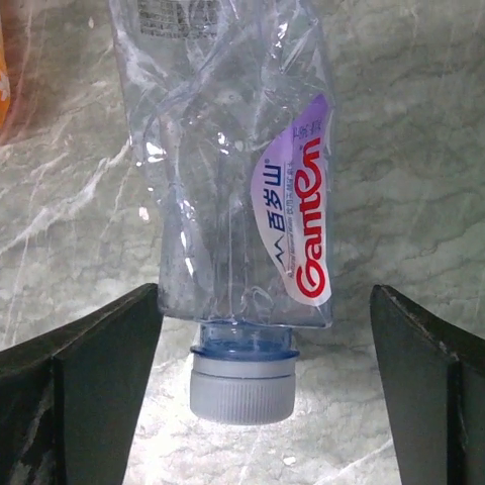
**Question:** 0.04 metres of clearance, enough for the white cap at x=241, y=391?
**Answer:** yes

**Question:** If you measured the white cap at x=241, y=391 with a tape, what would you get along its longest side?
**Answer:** ~0.030 metres

